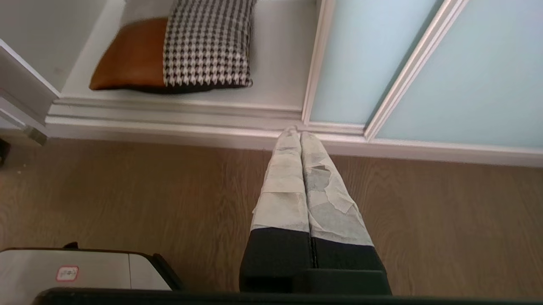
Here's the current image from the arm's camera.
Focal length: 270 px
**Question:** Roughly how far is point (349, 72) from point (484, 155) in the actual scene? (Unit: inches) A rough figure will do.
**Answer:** ~21in.

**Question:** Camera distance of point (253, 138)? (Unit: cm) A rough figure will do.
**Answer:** ~80cm.

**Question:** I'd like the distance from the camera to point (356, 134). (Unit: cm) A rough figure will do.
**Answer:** ~79cm.

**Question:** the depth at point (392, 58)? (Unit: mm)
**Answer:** ~555mm.

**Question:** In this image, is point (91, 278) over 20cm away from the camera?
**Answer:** Yes.

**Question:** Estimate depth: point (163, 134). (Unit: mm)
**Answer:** ~807mm.

